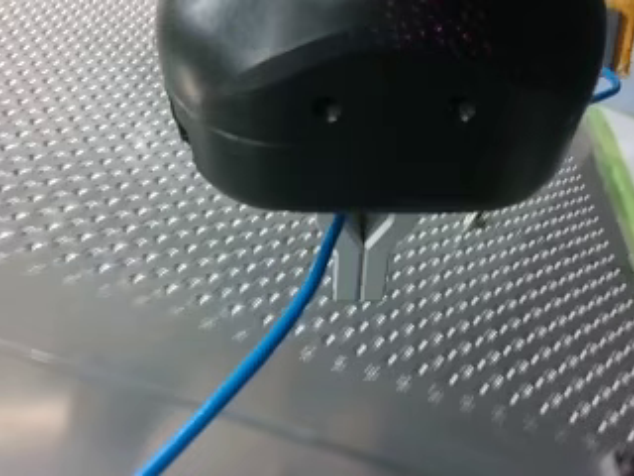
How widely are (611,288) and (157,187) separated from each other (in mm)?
371

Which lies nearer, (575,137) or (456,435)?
(456,435)

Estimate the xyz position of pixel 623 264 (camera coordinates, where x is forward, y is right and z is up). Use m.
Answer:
(0.534, 0.270, -0.024)

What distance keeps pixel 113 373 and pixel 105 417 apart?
25 mm

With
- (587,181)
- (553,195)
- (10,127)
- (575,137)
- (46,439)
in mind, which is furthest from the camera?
(575,137)

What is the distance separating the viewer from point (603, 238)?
560 millimetres

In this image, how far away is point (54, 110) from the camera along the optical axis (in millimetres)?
460

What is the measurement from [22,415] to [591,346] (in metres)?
0.367

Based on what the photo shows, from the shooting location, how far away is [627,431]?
374 mm

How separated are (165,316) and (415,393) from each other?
0.490ft

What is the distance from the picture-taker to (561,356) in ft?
1.350

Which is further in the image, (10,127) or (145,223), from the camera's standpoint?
(10,127)

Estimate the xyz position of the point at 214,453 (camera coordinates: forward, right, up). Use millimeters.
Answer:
(281, -48, -101)

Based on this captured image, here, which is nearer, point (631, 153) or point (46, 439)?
point (46, 439)

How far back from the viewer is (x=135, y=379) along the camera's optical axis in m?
0.299

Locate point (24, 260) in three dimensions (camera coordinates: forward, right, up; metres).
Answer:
(0.337, -0.163, -0.013)

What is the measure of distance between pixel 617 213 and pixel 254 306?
1.400 ft

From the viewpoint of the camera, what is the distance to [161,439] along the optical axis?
0.278 m

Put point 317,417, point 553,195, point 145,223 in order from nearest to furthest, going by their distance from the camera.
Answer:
point 317,417
point 145,223
point 553,195

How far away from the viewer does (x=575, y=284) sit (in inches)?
19.15

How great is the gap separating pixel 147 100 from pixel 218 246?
0.185 metres

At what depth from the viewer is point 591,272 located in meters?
0.508

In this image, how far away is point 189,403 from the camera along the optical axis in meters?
0.297
